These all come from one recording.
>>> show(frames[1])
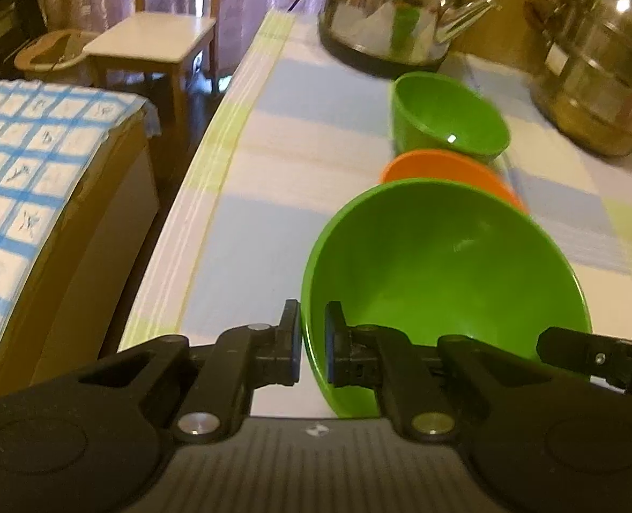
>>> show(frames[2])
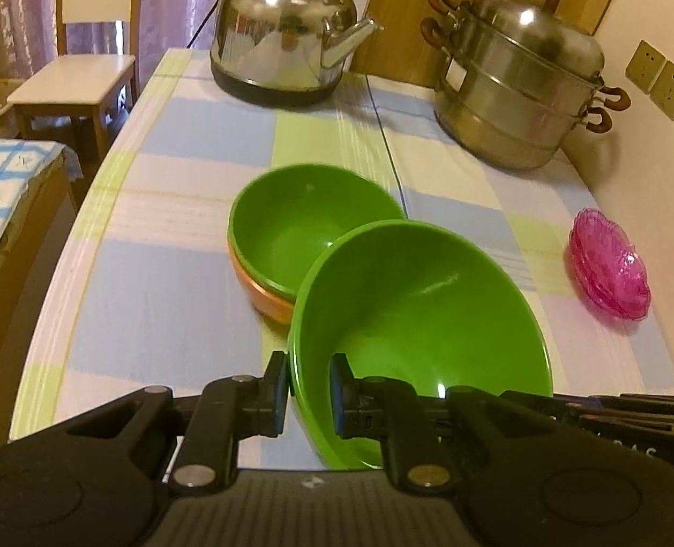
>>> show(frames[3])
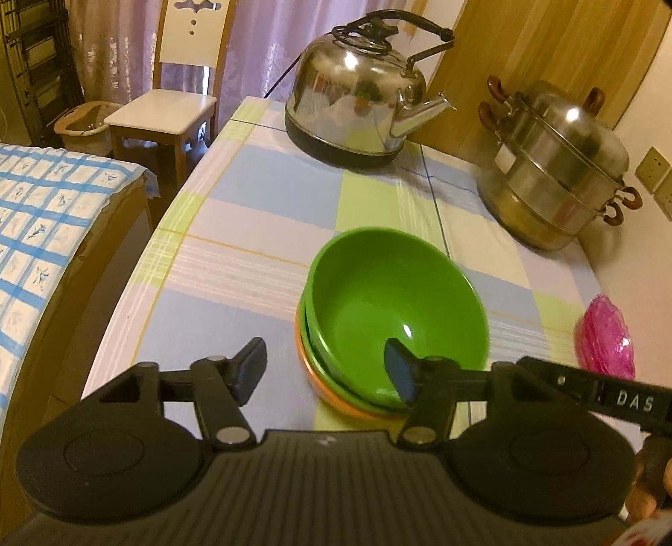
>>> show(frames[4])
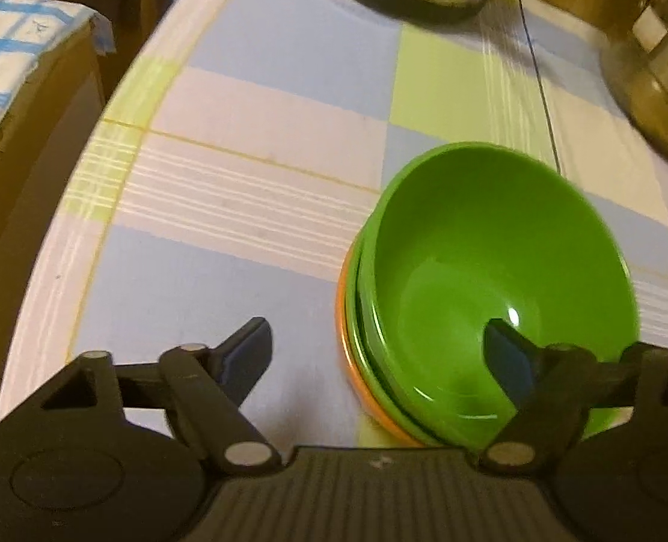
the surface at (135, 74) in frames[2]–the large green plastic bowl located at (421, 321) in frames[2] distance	165.5 cm
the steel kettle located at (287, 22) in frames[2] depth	49.5 cm
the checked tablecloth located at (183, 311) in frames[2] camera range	35.6 cm
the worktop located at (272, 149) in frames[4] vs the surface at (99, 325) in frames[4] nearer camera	the surface at (99, 325) in frames[4]
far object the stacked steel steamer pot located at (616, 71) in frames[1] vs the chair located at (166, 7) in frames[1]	the chair
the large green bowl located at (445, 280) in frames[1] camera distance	23.2 cm
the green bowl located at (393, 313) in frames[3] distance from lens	28.2 cm
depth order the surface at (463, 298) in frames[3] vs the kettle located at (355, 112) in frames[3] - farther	the kettle located at (355, 112) in frames[3]
